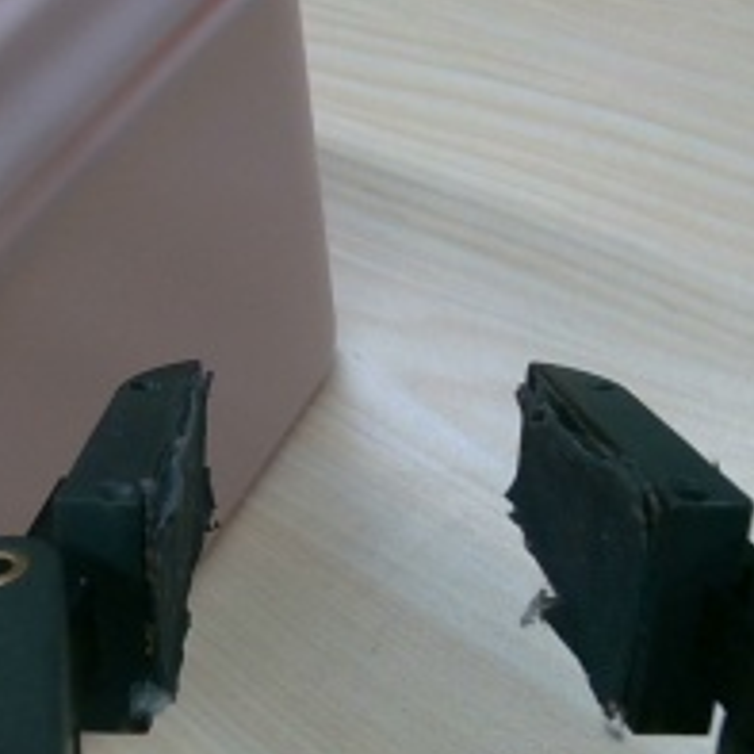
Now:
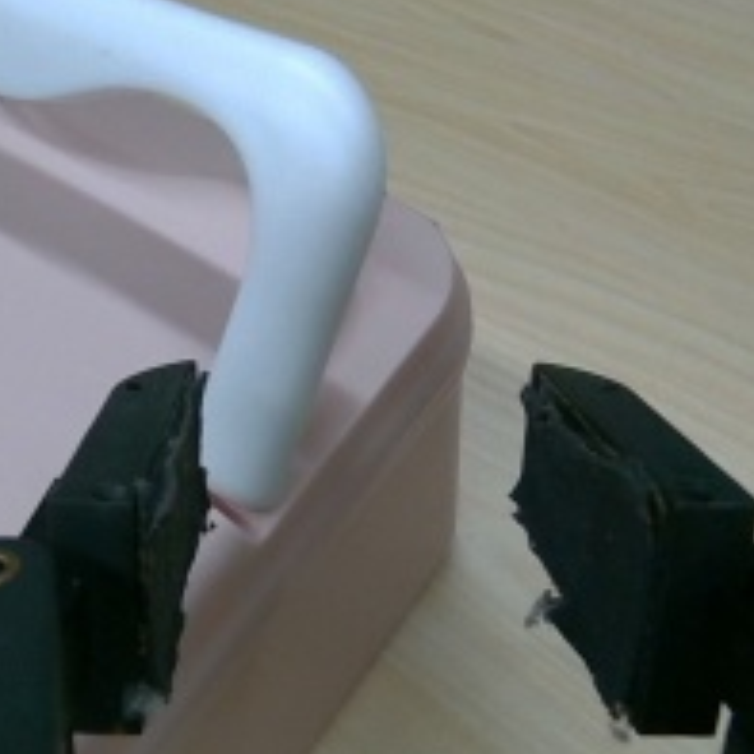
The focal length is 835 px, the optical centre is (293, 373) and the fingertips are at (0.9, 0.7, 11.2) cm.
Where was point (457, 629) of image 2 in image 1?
[346, 465]
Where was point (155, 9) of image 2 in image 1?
out of view
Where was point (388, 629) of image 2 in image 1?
[258, 467]
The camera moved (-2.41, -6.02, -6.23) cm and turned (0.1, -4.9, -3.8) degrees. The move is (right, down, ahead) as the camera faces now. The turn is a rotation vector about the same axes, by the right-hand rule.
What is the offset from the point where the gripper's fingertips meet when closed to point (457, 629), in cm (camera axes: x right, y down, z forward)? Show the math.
Same point in image 1: (346, 465)
Lens distortion: small
Corrected for the turn = (346, 465) rotated by (-0.1, 4.9, 3.8) degrees = (412, 473)
Disparity in y = 473 - 629 = -156 px
Pixels from centre = 473 - 373 = 100 px
Depth = (focal length · move down - pixels from centre · move ahead) / disparity = (835 · (-6.02) - 100 · (-6.23)) / (-156) = (-5026.7 - (-623)) / (-156) = -4403.7 / (-156) = 28.2 cm
Right of the camera = (x - centre x) · depth / focal length = (457 - 293) · 28.2 / 835 = 5.5 cm
Down from the camera = (y - centre y) · depth / focal length = (629 - 373) · 28.2 / 835 = 8.6 cm
From the fingertips = (right, down, depth) - fingertips = (5.5, 8.6, 28.2) - (0.9, 0.7, 11.2) = (4.6, 7.9, 17.0) cm
Is that point where the fingertips would close? no
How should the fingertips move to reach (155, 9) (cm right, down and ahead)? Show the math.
Same point in image 1: out of view, so can't triangulate
Depth by eye ≈ 14.9 cm
Right of the camera = (x - centre x) · depth / focal length = (155 - 293) · 14.9 / 835 = -2.5 cm
Down from the camera = (y - centre y) · depth / focal length = (9 - 373) · 14.9 / 835 = -6.5 cm
From the fingertips = (right, down, depth) - fingertips = (-2.5, -6.5, 14.9) - (0.9, 0.7, 11.2) = (-3.4, -7.2, 3.7) cm
Is that point where the fingertips would close? no
